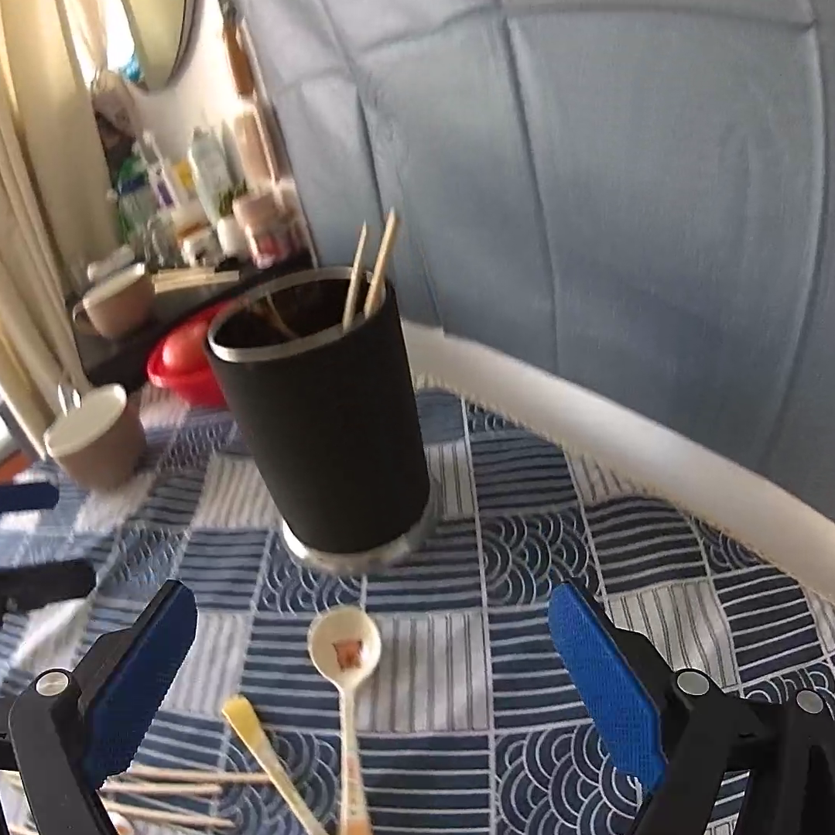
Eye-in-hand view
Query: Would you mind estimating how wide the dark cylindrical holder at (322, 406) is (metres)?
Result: Just about 0.097 m.
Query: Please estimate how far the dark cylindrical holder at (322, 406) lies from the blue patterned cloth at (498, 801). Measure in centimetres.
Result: About 21.6 cm.
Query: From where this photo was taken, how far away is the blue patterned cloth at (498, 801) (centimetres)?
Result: I'd estimate 18.1 cm.
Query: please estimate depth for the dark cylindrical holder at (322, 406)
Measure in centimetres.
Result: 22.8 cm, roughly.
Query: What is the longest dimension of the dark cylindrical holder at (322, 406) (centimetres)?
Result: Looks like 19.4 cm.
